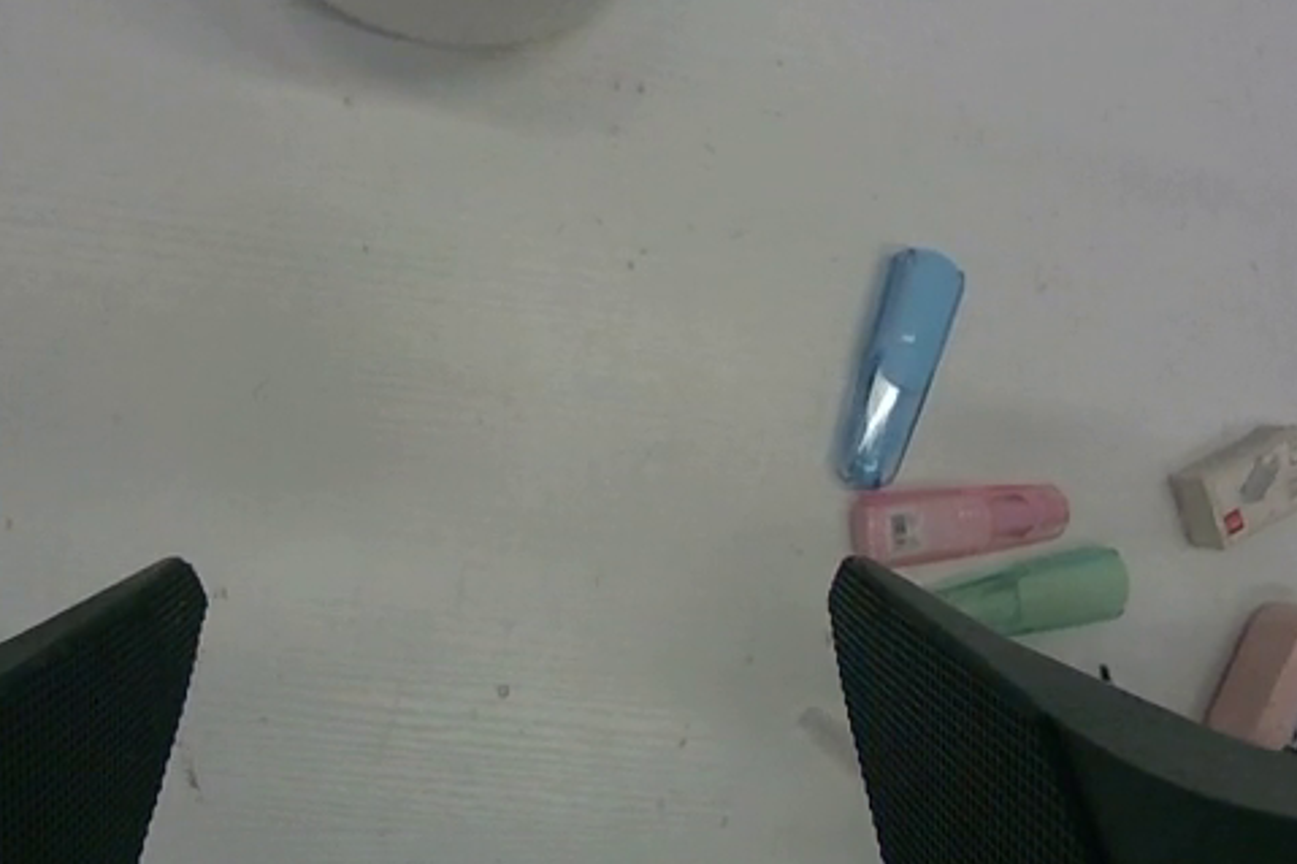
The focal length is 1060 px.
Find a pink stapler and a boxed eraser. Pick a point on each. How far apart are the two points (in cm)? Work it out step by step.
Pink stapler: pixel (1282, 675), depth ≈ 39.5 cm
Boxed eraser: pixel (1246, 486), depth ≈ 39.8 cm
Offset across the image ≈ 7.3 cm
Depth offset = 39.8 - 39.5 = 0.3 cm
Straight-line distance = √(offset across the image² + depth offset²) = √(7.3² + 0.3²) = 7.3 cm
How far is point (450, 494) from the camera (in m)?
0.33
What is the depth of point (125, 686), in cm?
12.2
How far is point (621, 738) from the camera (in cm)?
34.9
